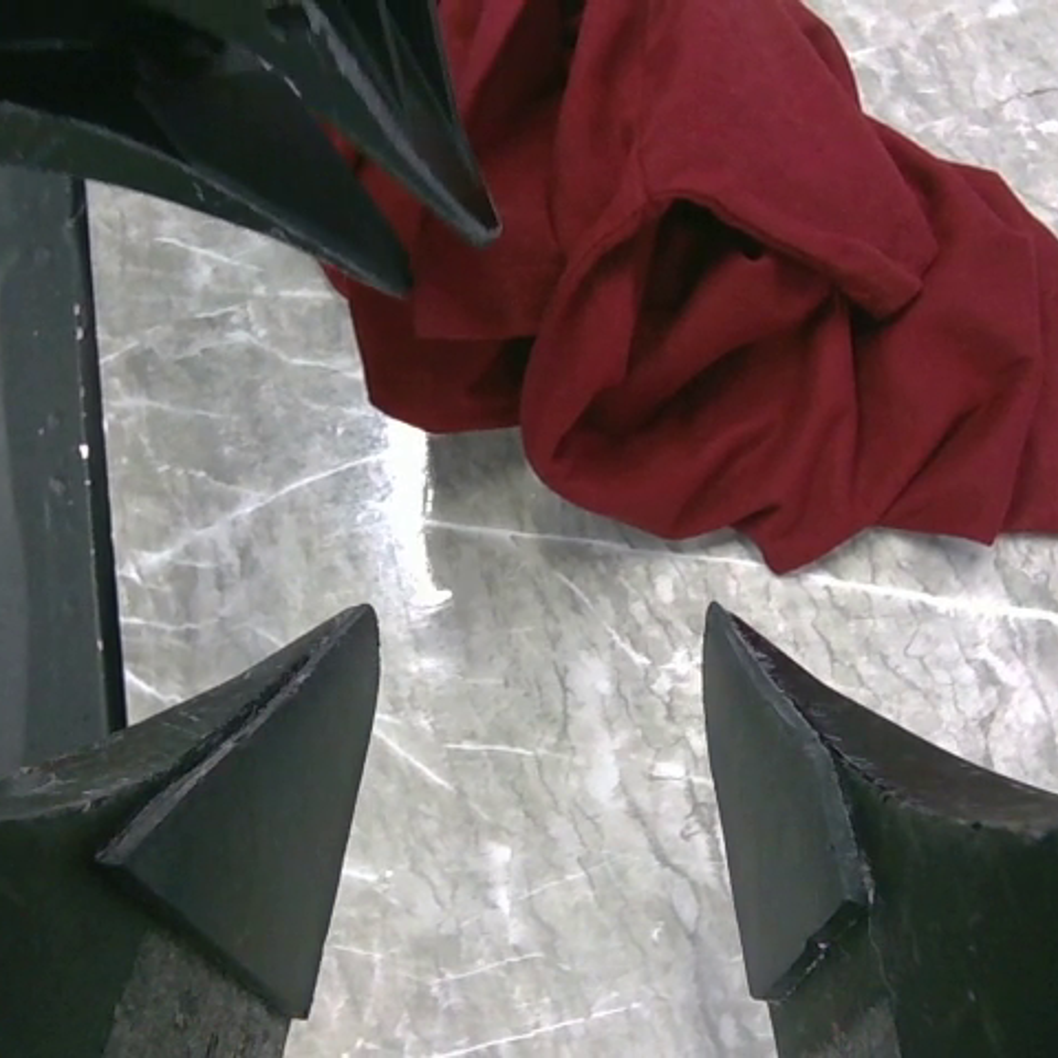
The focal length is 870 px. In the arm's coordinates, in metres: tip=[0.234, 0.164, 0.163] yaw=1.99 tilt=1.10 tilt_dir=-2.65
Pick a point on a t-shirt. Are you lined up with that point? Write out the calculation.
T-shirt: at (792, 287)
Spot straight below the gripper: (615, 676)
Error right in the image ≈ 0.061 m
Error up in the image ≈ 0.117 m
Image right, in the arm's axes = (cos(yaw), sin(yaw)) = (cos(1.99), sin(1.99)) = (-0.407, 0.913)
Image up, in the arm's axes = (-sin(yaw), cos(yaw)) = (-0.913, -0.407)
Move = error right × image right + error up × image up = 0.061 × (-0.407, 0.913) + 0.117 × (-0.913, -0.407) = (-0.132, 0.008) m
Target = tip + move = (0.234, 0.164) + (-0.132, 0.008) = (0.102, 0.172) m
Length of the move = √((-0.132)² + 0.008²) = 0.132 m
Lined up (within 0.02 m)? 0.132 ≥ 0.02, so no
